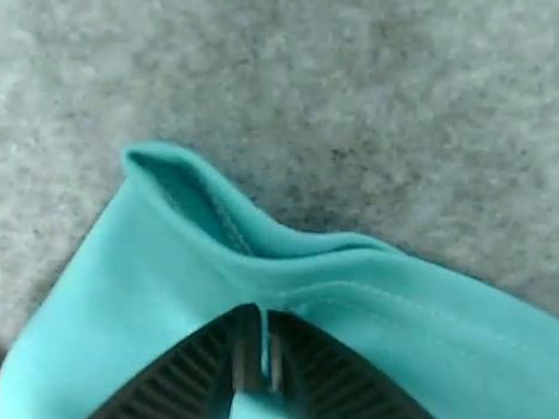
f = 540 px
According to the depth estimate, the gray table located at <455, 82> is 4.3 inches from the camera.
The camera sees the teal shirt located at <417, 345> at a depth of 4.8 inches.
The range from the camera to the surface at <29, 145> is 4.8 inches.
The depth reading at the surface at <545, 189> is 4.4 inches.
